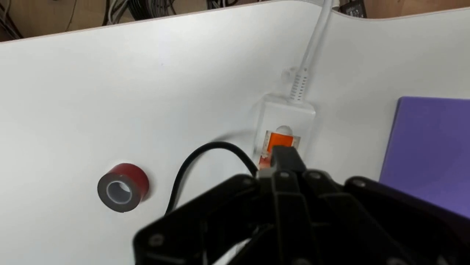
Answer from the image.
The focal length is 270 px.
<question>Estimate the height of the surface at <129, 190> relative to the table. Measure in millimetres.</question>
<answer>21</answer>
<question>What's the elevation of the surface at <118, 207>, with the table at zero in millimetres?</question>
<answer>26</answer>
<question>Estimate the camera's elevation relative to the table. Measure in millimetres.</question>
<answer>283</answer>
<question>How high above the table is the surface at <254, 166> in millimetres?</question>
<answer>31</answer>
